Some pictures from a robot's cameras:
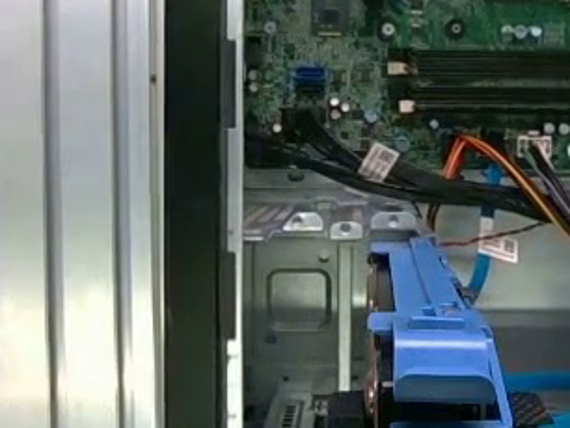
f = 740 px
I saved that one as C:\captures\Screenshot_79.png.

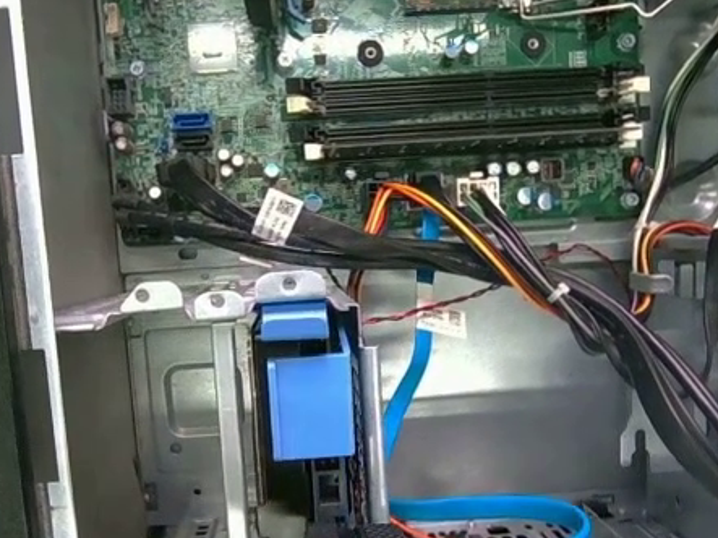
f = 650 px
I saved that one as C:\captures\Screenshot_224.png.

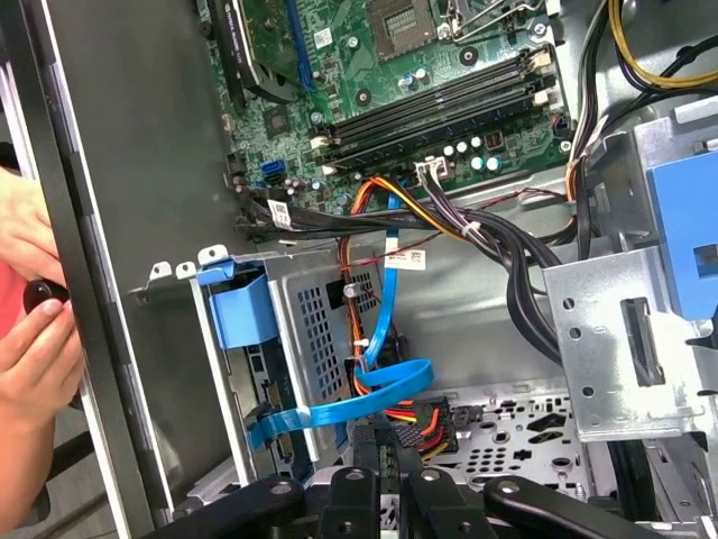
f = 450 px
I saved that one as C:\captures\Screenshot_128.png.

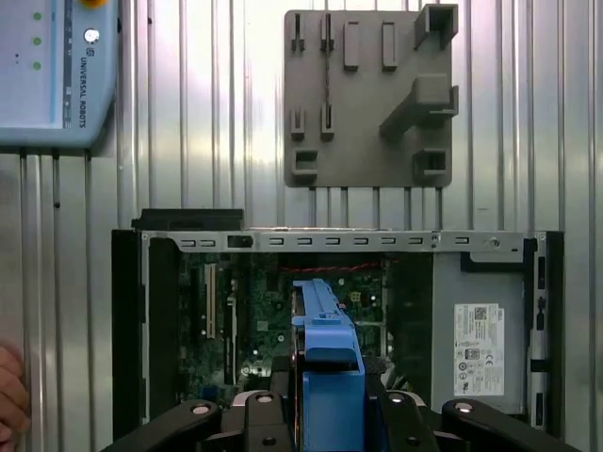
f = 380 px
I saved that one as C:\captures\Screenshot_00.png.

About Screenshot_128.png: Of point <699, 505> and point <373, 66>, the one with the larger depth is point <373, 66>.
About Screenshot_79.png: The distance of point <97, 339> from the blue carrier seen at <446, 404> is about 35.8 centimetres.
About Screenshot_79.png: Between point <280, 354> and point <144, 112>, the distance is 16.3 centimetres.
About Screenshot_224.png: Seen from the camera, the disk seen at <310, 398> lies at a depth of 16.0 centimetres.
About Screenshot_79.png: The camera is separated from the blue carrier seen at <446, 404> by 13.1 centimetres.
